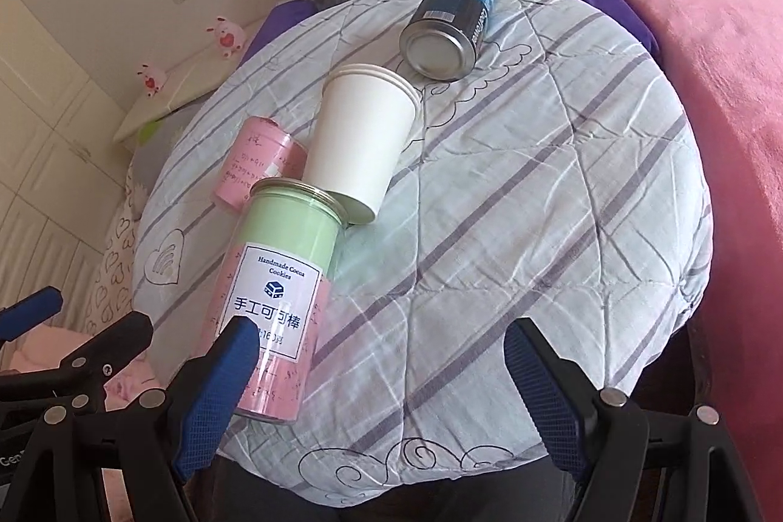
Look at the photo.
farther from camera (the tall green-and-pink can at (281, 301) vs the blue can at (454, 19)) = blue can
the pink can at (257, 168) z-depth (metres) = 0.25
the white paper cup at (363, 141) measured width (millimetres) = 63
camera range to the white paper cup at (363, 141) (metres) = 0.23
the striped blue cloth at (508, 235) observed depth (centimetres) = 21
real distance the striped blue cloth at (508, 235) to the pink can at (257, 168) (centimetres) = 17
